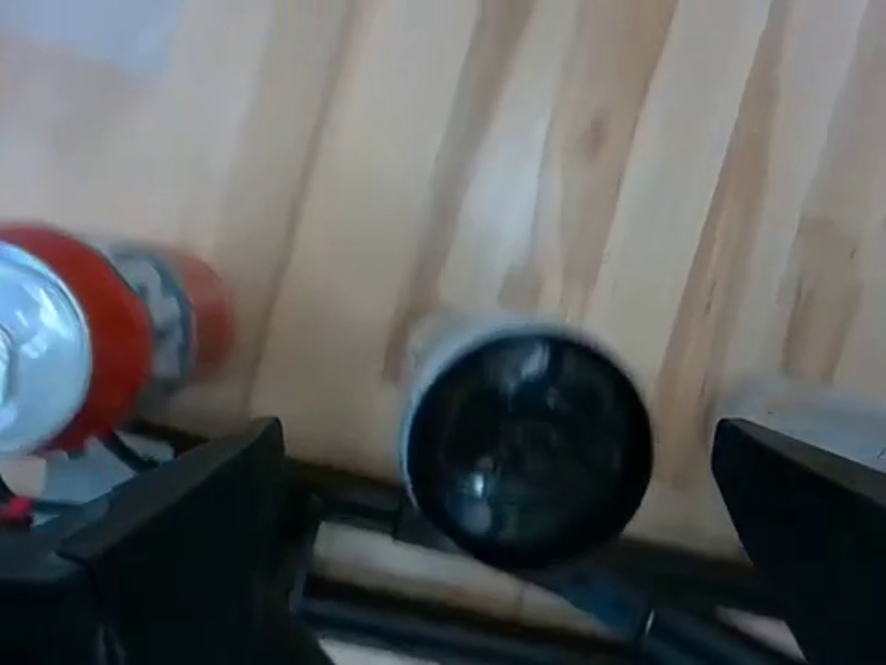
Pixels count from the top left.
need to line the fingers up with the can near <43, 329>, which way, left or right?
Left
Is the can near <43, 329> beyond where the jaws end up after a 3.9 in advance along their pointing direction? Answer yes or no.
No
